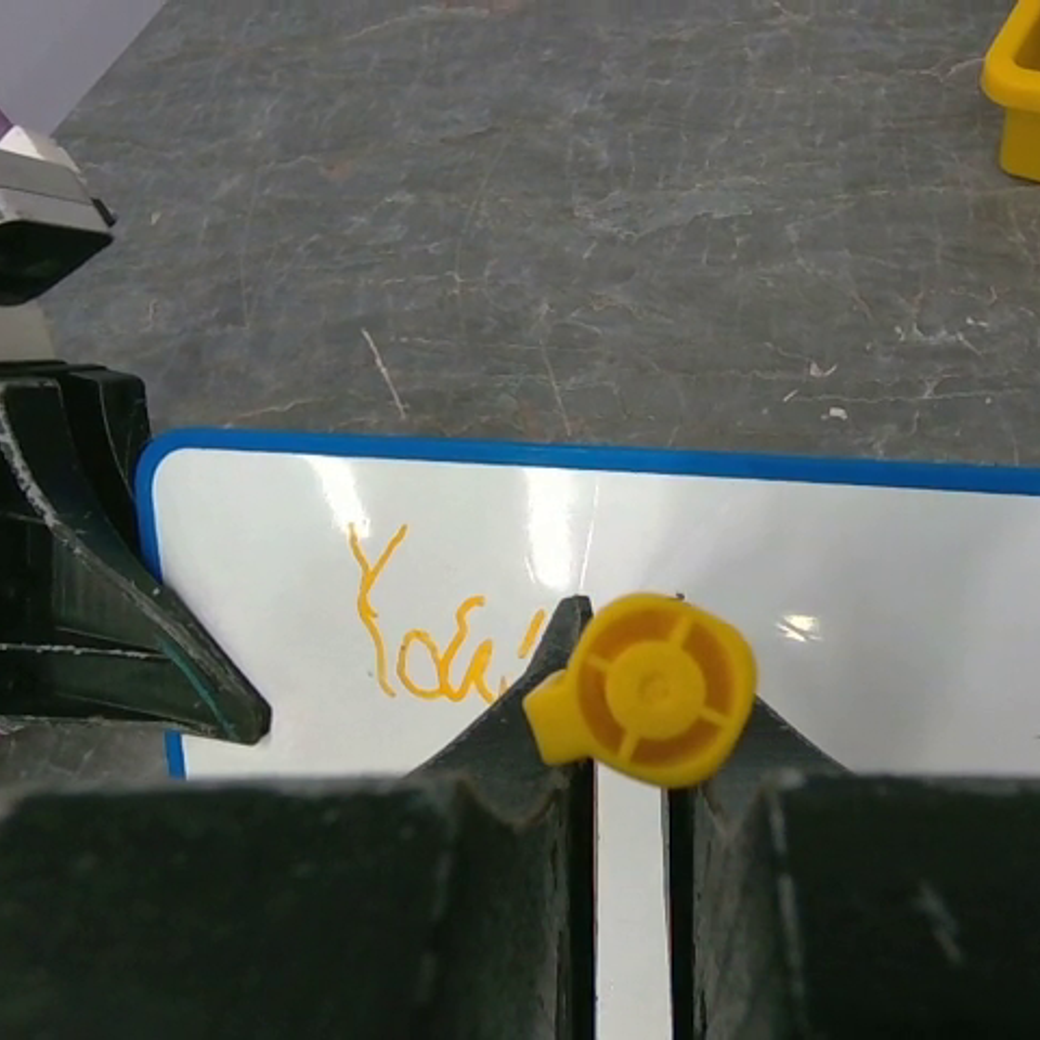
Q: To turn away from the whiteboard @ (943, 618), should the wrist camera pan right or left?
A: Left.
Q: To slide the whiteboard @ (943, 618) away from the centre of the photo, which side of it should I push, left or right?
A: Left.
